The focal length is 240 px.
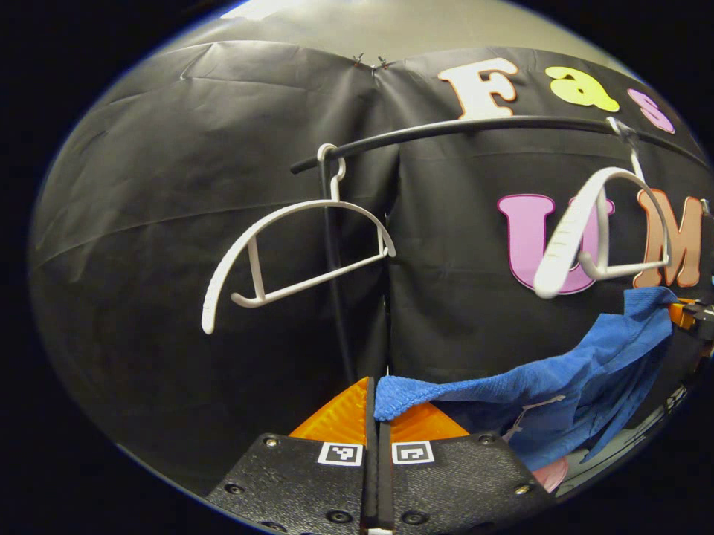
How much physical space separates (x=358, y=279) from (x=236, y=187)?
437 mm

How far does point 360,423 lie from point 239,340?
14.28 inches

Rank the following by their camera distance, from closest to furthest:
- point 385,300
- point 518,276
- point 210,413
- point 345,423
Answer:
1. point 345,423
2. point 210,413
3. point 518,276
4. point 385,300

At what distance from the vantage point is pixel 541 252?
448 millimetres

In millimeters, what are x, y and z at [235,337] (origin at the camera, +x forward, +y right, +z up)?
(364, -216, -138)

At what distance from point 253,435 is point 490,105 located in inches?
45.42

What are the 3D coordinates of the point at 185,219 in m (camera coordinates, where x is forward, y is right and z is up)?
(0.288, -0.264, 0.083)

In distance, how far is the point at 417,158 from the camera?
0.642 m

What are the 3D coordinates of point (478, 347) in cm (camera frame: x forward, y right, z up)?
(60.8, 36.0, -27.3)

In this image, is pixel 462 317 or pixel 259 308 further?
pixel 462 317

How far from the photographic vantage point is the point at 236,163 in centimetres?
34.3

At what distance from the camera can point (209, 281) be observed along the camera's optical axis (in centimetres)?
32.2

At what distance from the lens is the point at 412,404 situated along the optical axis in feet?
0.305

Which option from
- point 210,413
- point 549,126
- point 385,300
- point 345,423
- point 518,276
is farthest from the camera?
point 385,300

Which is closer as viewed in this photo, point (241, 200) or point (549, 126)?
point (549, 126)

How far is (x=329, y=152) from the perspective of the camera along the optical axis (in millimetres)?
269

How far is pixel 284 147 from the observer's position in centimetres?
41.9

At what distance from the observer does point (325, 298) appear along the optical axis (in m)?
0.510

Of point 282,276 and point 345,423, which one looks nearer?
point 345,423

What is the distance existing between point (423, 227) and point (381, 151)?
0.970ft

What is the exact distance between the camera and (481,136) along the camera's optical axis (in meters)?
0.500

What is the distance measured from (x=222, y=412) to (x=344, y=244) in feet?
1.705

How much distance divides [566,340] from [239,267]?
0.797m
